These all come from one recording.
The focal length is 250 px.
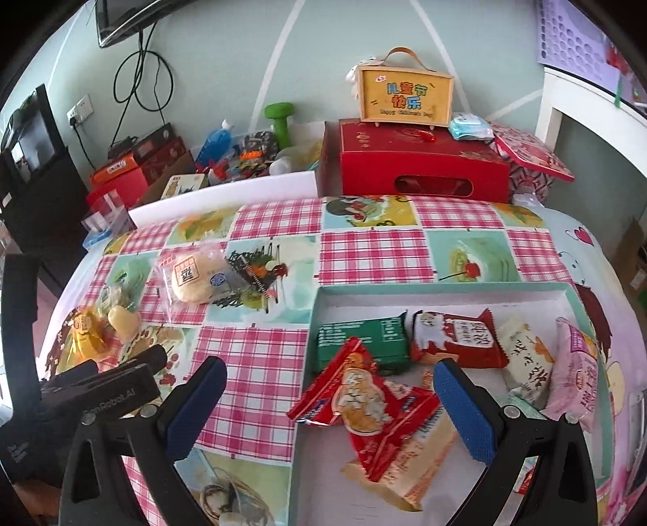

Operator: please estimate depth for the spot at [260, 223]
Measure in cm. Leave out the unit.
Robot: 32.4
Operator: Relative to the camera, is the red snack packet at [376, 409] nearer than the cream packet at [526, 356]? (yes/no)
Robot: Yes
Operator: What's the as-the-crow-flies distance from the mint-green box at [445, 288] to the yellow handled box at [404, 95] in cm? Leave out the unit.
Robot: 44.1
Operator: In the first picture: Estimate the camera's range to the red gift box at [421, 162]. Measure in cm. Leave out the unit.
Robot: 36.9
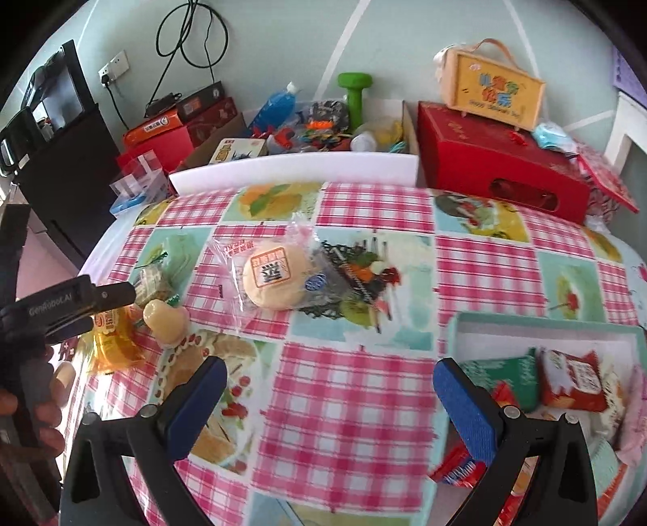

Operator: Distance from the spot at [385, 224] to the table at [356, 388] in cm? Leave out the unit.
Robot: 16.3
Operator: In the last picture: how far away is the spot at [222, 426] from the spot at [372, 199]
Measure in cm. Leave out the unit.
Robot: 27.1
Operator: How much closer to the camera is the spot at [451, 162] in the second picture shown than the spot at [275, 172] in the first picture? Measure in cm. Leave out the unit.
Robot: 11.3
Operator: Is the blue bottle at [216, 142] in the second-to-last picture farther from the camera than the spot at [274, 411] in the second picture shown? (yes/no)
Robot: Yes
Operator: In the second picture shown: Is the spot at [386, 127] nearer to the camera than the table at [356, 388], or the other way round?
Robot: table at [356, 388]
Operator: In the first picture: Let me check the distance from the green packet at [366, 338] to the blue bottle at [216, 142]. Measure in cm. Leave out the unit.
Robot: 59.4
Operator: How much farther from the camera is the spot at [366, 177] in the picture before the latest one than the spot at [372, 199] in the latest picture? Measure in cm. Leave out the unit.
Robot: 12.2
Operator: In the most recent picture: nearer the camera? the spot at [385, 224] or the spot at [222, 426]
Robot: spot at [222, 426]
